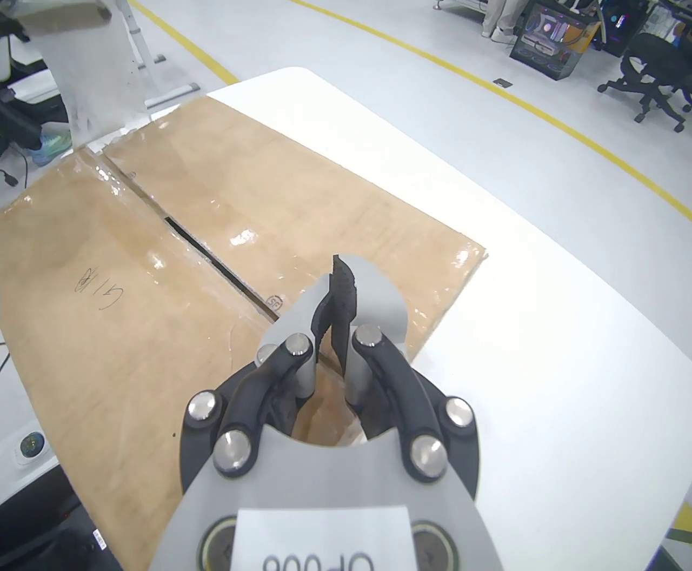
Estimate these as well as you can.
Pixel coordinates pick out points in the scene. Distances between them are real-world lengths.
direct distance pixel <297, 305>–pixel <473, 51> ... 3.000 meters
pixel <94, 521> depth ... 0.102 meters
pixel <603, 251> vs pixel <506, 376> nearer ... Pixel <506, 376>
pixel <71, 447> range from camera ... 0.116 meters
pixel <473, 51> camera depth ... 2.040 meters
